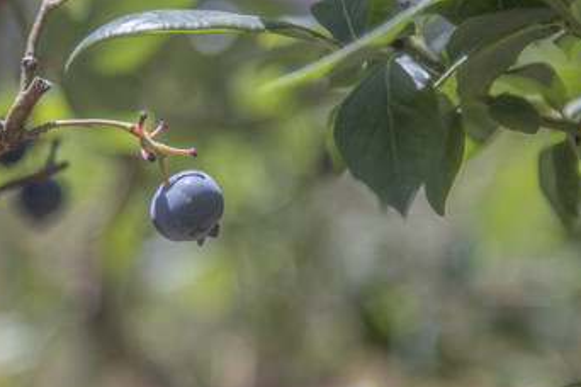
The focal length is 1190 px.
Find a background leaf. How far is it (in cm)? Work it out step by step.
Pixel: (389, 133)
Endpoints: (386, 61), (396, 209)
Apparent span = √((396 - 386)² + (209 - 61)²) = 148 px
Physical span ≈ 2.6 cm
Depth = focal length × physical span / apparent span = 1190 × 2.6 / 148 = 20.9 cm
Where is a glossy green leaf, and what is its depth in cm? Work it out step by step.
Pixel: (191, 26)
Endpoints: (78, 43), (330, 39)
Apparent span = √((330 - 78)² + (43 - 39)²) = 252 px
Physical span ≈ 4.3 cm
Depth = focal length × physical span / apparent span = 1190 × 4.3 / 252 = 20.3 cm
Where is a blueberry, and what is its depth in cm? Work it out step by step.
Pixel: (187, 207)
Endpoints: (158, 231), (214, 182)
Apparent span = √((214 - 158)² + (231 - 182)²) = 74 px
Physical span ≈ 1.5 cm
Depth = focal length × physical span / apparent span = 1190 × 1.5 / 74 = 24.1 cm
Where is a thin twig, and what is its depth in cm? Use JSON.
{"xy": [14, 184], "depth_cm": 23.3}
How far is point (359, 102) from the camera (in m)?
0.207
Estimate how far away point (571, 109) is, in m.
0.239
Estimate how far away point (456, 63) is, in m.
0.206
